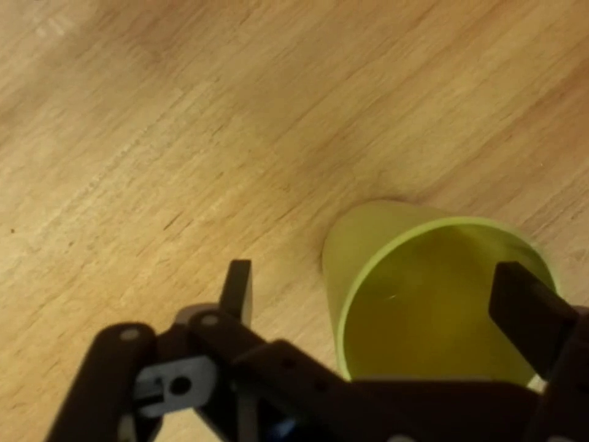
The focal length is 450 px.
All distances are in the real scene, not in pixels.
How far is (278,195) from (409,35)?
0.093 m

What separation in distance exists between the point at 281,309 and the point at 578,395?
0.159 m

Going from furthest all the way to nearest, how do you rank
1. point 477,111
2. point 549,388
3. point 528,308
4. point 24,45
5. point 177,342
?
point 477,111
point 24,45
point 528,308
point 177,342
point 549,388

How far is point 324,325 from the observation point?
0.235 metres

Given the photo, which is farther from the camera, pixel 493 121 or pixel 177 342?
pixel 493 121

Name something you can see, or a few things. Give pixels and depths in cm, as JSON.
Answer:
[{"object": "cup", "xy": [360, 246], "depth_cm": 17.2}]

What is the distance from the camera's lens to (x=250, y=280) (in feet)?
0.466

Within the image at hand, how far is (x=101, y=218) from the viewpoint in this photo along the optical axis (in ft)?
0.678

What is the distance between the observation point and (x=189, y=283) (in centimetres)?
22.0

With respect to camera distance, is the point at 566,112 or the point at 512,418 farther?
the point at 566,112

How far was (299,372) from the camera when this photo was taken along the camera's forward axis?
0.089m

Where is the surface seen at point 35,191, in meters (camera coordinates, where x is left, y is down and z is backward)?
(0.116, -0.013, -0.200)

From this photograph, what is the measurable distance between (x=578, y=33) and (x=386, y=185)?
0.368 ft

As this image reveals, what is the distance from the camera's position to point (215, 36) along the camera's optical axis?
0.194 m

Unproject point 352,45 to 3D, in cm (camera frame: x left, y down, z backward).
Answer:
(-2.6, -7.8, -20.2)

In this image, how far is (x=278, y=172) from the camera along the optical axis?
0.696 ft

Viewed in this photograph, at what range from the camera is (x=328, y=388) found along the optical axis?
0.277ft

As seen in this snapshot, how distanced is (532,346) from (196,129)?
15.5 centimetres
